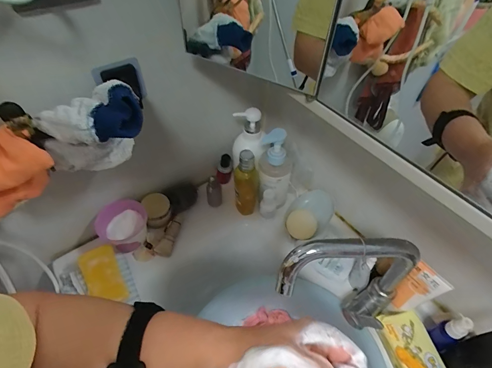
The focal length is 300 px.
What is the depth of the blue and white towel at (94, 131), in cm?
37.6
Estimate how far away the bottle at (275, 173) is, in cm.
58.7
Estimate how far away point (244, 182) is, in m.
0.568
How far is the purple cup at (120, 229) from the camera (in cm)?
56.0
